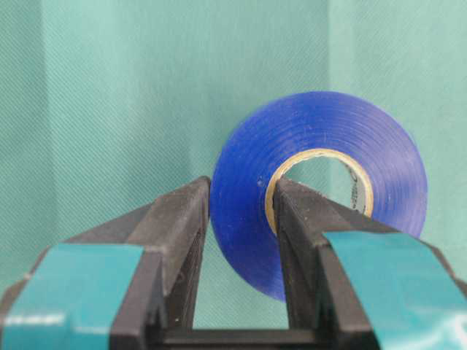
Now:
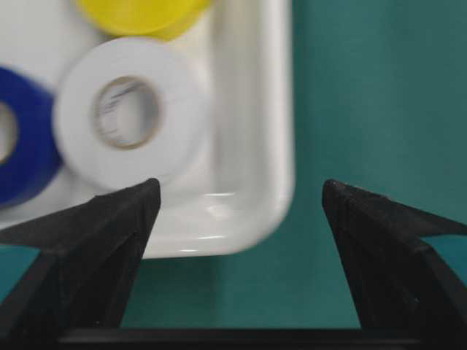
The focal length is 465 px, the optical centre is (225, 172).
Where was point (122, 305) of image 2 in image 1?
on the gripper
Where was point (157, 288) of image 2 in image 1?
out of view
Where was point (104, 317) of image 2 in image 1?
on the gripper
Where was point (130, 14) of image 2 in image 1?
out of view
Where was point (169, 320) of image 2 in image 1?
out of view
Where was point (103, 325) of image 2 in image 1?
on the gripper
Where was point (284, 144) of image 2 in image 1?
out of view
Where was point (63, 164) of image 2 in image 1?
out of view
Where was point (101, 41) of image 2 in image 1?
out of view
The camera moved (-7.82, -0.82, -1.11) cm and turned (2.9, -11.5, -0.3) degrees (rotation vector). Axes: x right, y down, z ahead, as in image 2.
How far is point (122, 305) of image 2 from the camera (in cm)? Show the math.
Match in image 1: it moves with the camera, so can't triangulate
Depth by eye ≈ 13.7 cm
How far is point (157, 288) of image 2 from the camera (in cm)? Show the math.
Match in image 1: out of view, so can't triangulate
Depth by eye ≈ 23.9 cm
